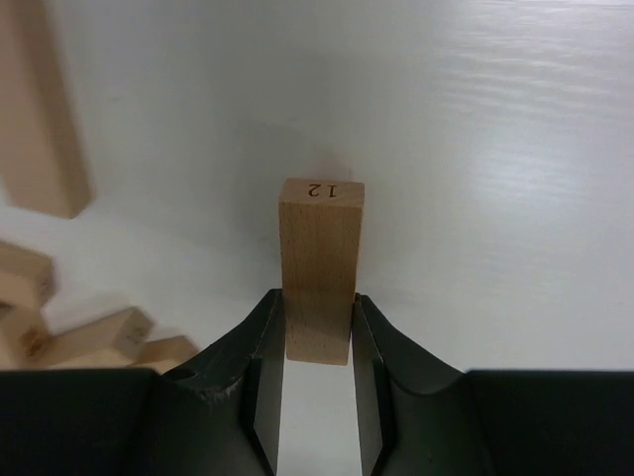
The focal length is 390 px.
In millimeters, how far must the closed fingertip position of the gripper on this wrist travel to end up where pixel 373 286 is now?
25

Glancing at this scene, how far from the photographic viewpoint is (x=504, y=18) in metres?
0.09

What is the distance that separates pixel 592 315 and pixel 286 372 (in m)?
0.14

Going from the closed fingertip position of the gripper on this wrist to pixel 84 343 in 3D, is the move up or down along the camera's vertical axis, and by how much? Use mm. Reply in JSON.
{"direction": "down", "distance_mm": 29}

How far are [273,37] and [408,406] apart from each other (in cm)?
9.7

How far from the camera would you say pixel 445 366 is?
0.08 meters

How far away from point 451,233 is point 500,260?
0.02 m

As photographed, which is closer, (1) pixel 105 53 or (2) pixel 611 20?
(2) pixel 611 20

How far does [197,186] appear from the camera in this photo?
14.0 cm

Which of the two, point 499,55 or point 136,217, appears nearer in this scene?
point 499,55

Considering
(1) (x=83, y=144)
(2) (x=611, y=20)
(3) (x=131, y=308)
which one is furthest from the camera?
(3) (x=131, y=308)

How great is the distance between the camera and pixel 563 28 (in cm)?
9.3

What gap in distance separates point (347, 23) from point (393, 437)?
0.312ft

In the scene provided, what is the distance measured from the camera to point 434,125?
0.11m

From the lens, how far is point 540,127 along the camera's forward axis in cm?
10.9

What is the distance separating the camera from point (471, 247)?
0.457ft

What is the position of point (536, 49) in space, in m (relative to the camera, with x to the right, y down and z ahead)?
(0.053, -0.049, 0.097)

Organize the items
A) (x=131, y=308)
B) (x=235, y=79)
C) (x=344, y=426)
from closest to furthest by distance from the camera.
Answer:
(x=235, y=79), (x=131, y=308), (x=344, y=426)

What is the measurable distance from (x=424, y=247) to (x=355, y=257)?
0.113ft

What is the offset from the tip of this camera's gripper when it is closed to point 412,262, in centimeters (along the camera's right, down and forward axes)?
(3.6, -1.4, -0.1)

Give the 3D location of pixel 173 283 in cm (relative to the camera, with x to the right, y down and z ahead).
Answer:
(-6.8, 1.8, 17.6)

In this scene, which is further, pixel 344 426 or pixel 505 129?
pixel 344 426

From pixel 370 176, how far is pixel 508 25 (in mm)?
54

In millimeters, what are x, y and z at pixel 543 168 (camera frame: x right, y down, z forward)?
(66, -23, 117)

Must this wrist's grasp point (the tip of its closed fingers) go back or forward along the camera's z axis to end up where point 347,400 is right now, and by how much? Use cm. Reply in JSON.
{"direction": "forward", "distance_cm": 7.2}

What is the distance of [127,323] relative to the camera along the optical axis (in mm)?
187

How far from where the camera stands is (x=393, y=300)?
0.16 m
